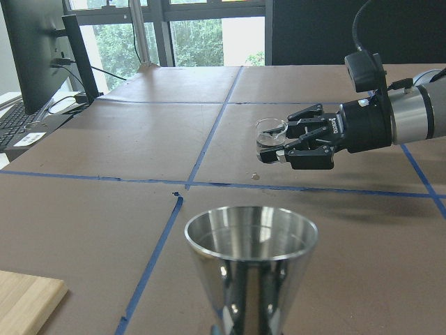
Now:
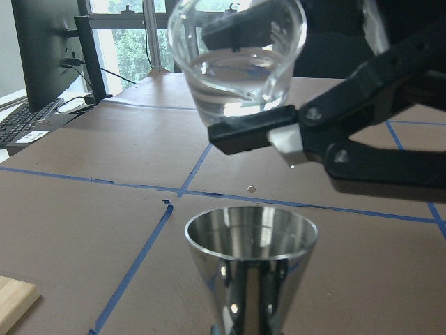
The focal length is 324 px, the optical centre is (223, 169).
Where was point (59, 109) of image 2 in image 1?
[50, 110]
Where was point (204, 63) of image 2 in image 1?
moved
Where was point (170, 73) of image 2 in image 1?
[159, 68]
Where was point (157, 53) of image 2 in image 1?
[145, 48]
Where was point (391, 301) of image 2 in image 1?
[396, 270]
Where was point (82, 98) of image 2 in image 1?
[73, 98]
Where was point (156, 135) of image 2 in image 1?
[155, 130]
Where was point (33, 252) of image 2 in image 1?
[53, 250]
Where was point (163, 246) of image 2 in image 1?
[179, 236]
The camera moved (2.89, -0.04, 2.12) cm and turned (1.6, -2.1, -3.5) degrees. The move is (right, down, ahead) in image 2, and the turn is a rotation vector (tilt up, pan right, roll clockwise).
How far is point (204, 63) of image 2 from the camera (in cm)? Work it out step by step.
Same point in image 1: it moved, so can't triangulate
Depth ≈ 14.7 cm
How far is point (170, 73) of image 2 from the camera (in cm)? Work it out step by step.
Same point in image 1: (159, 68)
Lens distortion: small
With the camera's turn undone = (159, 68) rotated by (-1.6, 2.1, 3.5) degrees = (178, 75)
Disparity in x = 178 - 170 = 8 px, too small to triangulate
Depth ≈ 127.5 cm
